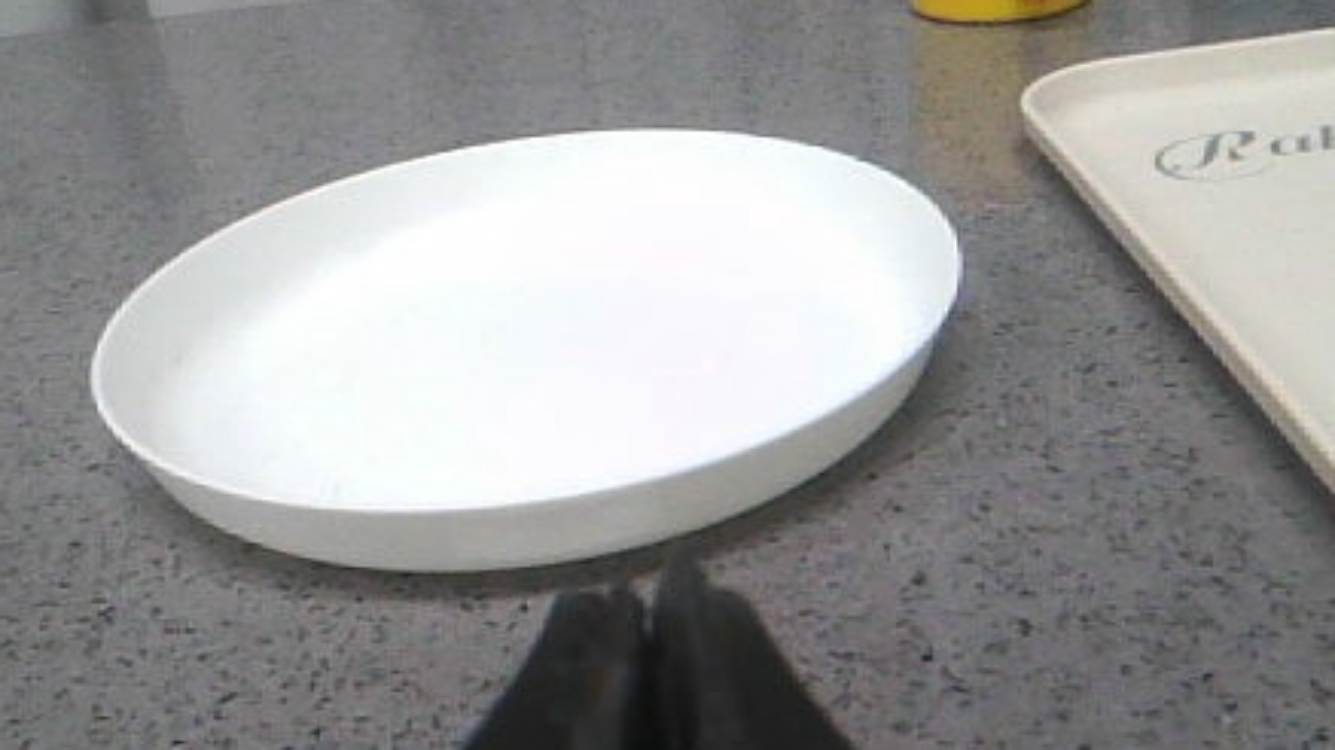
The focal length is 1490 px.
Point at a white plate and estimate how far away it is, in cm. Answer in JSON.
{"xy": [568, 346], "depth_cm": 33.8}
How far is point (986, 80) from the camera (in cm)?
48.1
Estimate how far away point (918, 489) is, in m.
0.269
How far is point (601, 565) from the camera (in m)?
0.260
